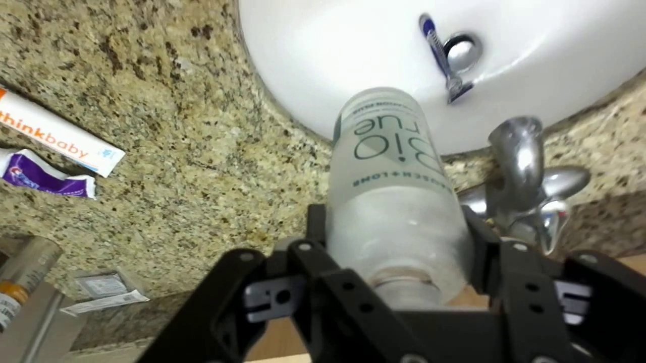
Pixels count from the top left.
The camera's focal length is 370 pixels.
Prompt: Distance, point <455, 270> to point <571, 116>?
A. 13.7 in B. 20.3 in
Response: A. 13.7 in

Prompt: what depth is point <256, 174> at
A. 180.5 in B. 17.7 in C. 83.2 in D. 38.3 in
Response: B. 17.7 in

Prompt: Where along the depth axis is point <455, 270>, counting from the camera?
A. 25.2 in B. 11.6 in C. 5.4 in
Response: C. 5.4 in

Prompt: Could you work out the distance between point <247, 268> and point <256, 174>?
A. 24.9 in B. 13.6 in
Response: B. 13.6 in

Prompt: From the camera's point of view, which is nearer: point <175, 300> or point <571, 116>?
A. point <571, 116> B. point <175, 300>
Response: A. point <571, 116>

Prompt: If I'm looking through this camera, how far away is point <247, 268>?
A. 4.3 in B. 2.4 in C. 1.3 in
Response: A. 4.3 in

